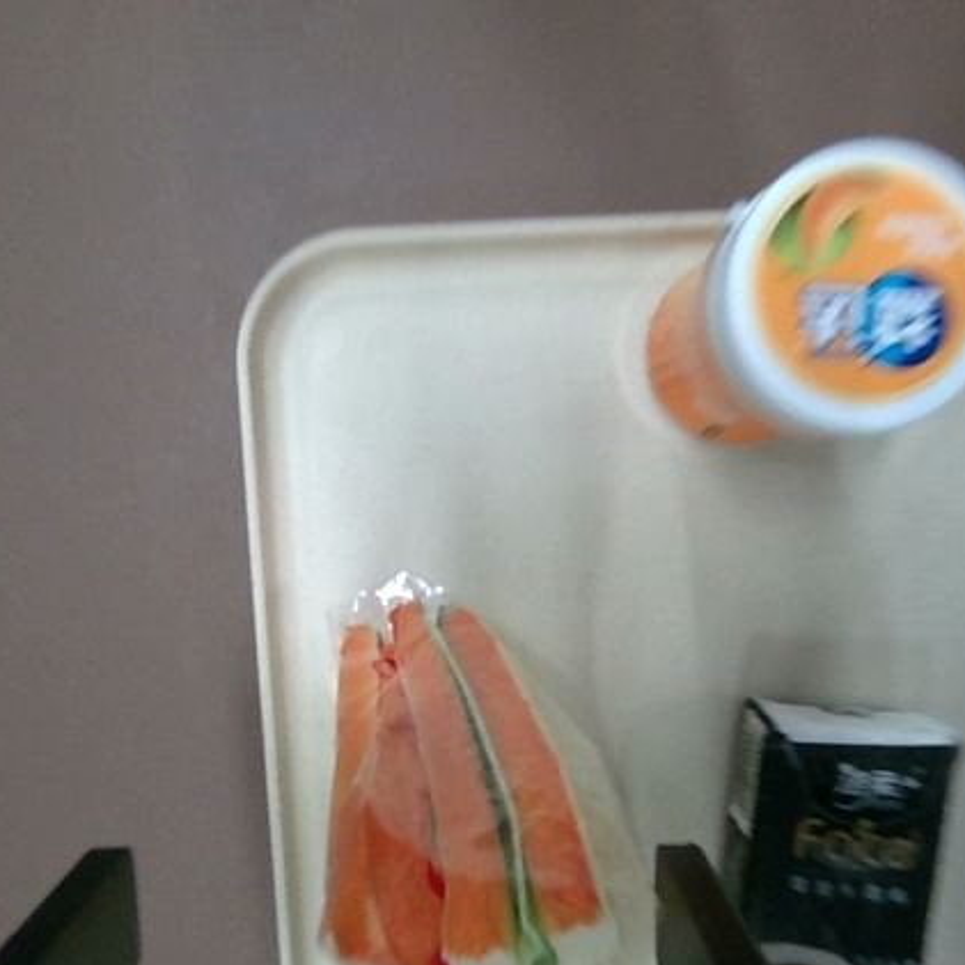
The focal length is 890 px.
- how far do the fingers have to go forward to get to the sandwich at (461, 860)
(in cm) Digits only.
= 1.2
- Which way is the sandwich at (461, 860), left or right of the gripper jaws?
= right
